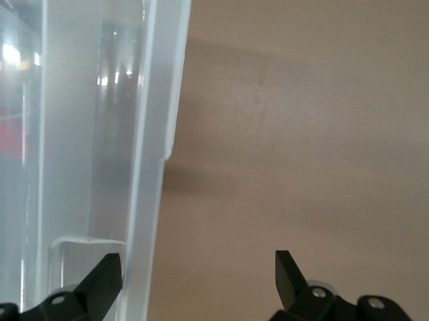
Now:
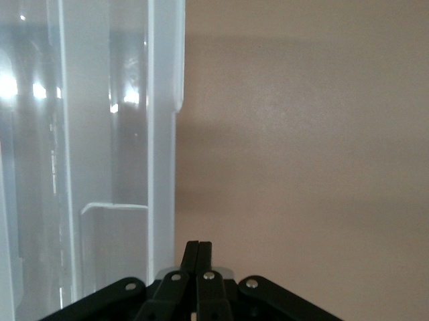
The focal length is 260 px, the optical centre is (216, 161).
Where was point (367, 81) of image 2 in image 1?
[415, 120]
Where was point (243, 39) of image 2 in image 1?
[310, 66]
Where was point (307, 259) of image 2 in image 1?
[334, 277]
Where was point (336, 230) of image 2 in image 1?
[364, 253]
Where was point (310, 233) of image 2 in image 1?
[340, 254]
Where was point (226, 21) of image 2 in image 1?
[297, 46]
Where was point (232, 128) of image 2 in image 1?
[286, 152]
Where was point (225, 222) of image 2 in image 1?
[265, 240]
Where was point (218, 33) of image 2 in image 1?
[287, 56]
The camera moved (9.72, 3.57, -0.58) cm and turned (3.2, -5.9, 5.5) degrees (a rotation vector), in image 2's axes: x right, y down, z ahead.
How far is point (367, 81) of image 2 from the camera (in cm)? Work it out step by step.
Same point in image 1: (415, 120)
Lens distortion: small
With the camera's turn undone = (415, 120) rotated by (-3.2, 5.9, -5.5) degrees = (454, 110)
Disparity in x = 454 - 367 = 87 px
Pixels from centre = 454 - 216 = 238 px
Depth = (focal length * move right - pixels from centre * move ahead) / disparity = (260 * 9.72 - 238 * (-0.58)) / 87 = (2527.2 - (-138.04)) / 87 = 2665.24 / 87 = 30.6 cm
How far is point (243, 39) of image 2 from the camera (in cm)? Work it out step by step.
Same point in image 1: (310, 66)
Lens distortion: small
With the camera's turn undone = (310, 66) rotated by (-3.2, 5.9, -5.5) degrees = (330, 69)
Disparity in x = 330 - 243 = 87 px
Pixels from centre = 330 - 216 = 114 px
Depth = (focal length * move right - pixels from centre * move ahead) / disparity = (260 * 9.72 - 114 * (-0.58)) / 87 = (2527.2 - (-66.12)) / 87 = 2593.32 / 87 = 29.8 cm
